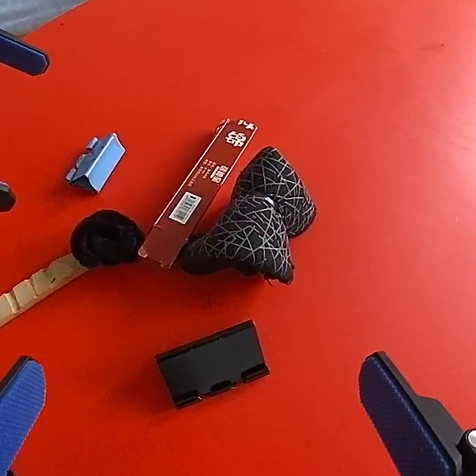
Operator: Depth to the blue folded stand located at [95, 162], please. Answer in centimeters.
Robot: 19.2cm
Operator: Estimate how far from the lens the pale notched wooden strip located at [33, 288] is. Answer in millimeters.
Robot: 170mm
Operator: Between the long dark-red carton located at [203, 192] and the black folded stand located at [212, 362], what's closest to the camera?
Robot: the black folded stand
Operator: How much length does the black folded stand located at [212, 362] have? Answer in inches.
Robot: 1.6in
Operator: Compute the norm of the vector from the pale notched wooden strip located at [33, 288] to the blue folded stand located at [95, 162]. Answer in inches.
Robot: 2.8in
